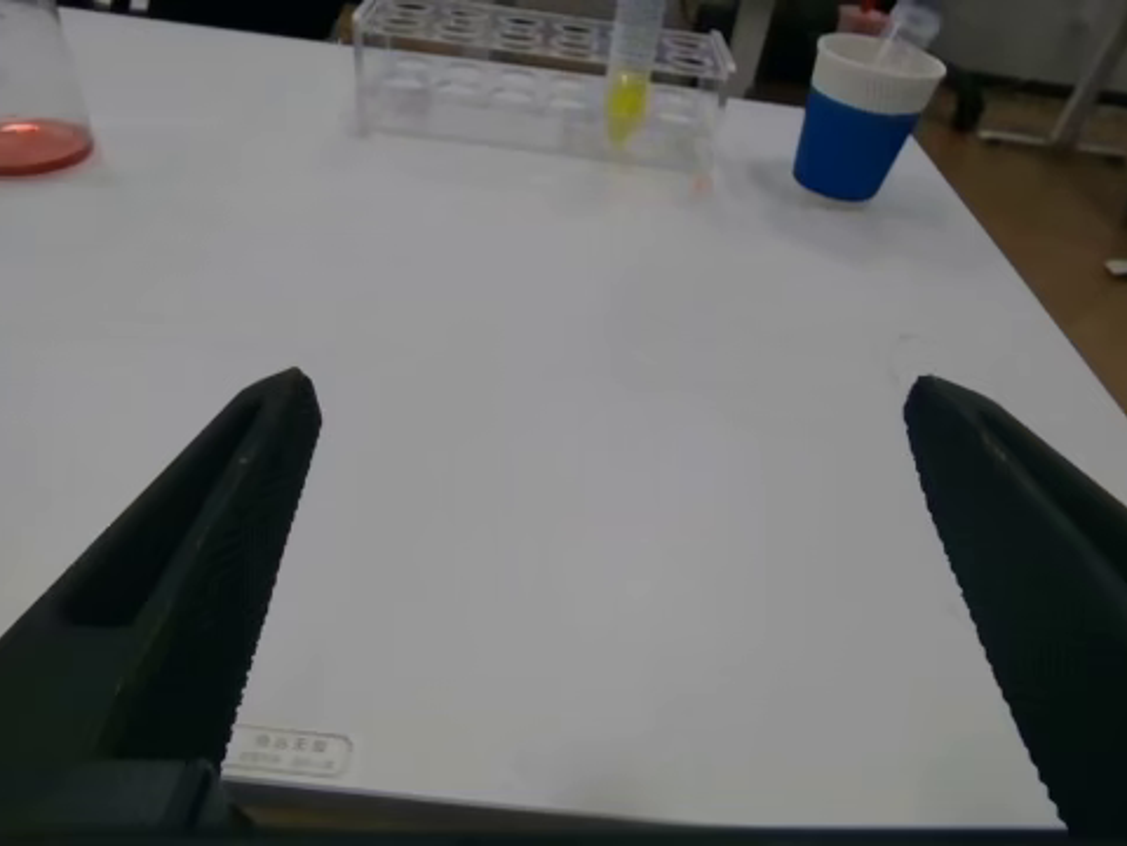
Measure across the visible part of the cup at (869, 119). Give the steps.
True size ~ 6.5 cm
Endpoints: (805, 107), (911, 128)
Size in the image = sqrt((911 - 805)**2 + (128 - 107)**2) = 108 px
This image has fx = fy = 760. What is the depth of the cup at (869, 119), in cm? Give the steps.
Distance from the camera = focal length * true size / size in the image = 760 * 6.5 / 108 = 45.7 cm
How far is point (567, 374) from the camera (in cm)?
35.3
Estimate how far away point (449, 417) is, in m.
0.324
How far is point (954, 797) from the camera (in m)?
0.231
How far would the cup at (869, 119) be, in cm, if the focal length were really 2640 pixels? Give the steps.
Distance from the camera = focal length * true size / size in the image = 2640 * 6.5 / 108 = 158.9 cm
